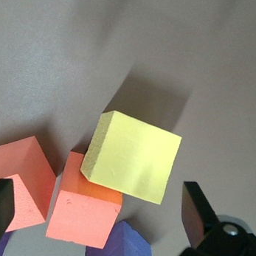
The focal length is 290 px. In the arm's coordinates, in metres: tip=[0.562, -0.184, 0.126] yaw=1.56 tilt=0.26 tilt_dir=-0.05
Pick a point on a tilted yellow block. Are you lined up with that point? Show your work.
Tilted yellow block: pixel (133, 158)
Where the gripper would land: (104, 132)
Offset right in the image ≈ 0.023 m
Offset up in the image ≈ -0.020 m
Image right, in the arm's axes = (cos(yaw), sin(yaw)) = (cos(1.56), sin(1.56)) = (0.011, 1.000)
Image up, in the arm's axes = (-sin(yaw), cos(yaw)) = (-1.000, 0.011)
Move = offset right * image right + offset up * image up = 0.023 * (0.011, 1.000) + (-0.020) * (-1.000, 0.011) = (0.020, 0.023) m
Target = tip + move = (0.562, -0.184) + (0.020, 0.023) = (0.582, -0.161) m
Distance to move = sqrt(0.020^2 + 0.023^2) = 0.030 m
Lined up (within 0.02 m)? 0.030 >= 0.02, so no
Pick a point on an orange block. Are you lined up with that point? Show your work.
Orange block: pixel (85, 210)
Where the gripper would land: (104, 132)
Offset right in the image ≈ -0.021 m
Offset up in the image ≈ -0.083 m
Image right, in the arm's axes = (cos(yaw), sin(yaw)) = (cos(1.56), sin(1.56)) = (0.011, 1.000)
Image up, in the arm's axes = (-sin(yaw), cos(yaw)) = (-1.000, 0.011)
Move = offset right * image right + offset up * image up = -0.021 * (0.011, 1.000) + (-0.083) * (-1.000, 0.011) = (0.083, -0.022) m
Target = tip + move = (0.562, -0.184) + (0.083, -0.022) = (0.645, -0.206) m
Distance to move = sqrt(0.083^2 + (-0.022)^2) = 0.086 m
Lined up (within 0.02 m)? 0.086 >= 0.02, so no
